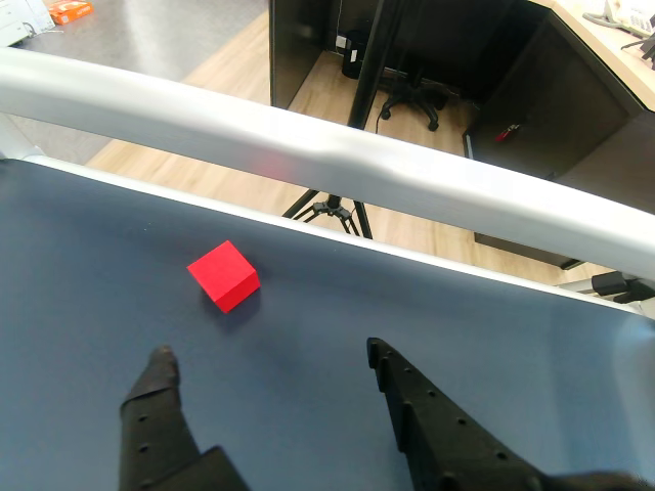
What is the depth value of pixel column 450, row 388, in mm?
Estimated at 166 mm.

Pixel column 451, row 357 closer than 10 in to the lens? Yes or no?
yes

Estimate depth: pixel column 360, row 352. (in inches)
6.5 in from the camera.

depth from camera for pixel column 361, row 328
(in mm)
Depth: 171 mm.

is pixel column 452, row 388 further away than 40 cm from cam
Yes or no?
no

